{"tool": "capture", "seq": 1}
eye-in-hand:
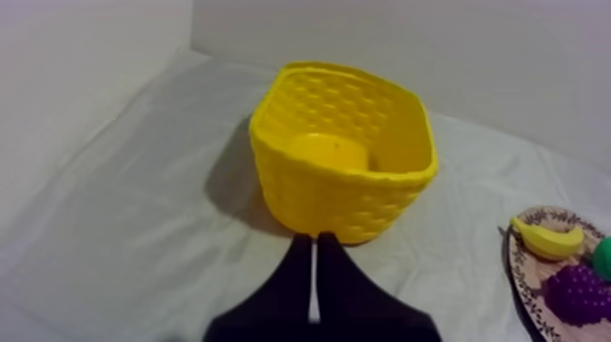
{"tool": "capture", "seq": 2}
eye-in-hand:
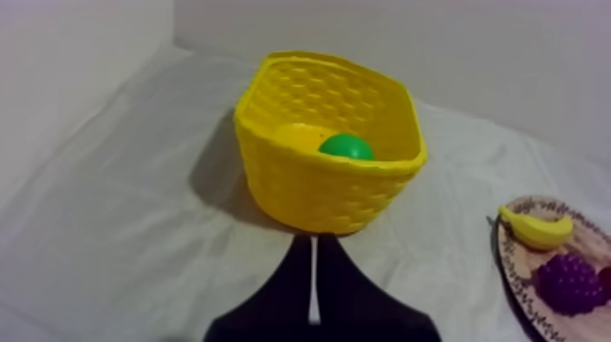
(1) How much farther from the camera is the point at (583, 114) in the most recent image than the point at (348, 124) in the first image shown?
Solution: 0.108 meters.
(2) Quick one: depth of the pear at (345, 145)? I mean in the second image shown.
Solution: 0.409 meters.
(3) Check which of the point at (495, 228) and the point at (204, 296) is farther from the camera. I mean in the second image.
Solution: The point at (495, 228).
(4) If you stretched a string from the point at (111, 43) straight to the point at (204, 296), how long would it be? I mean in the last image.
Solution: 0.421 meters.
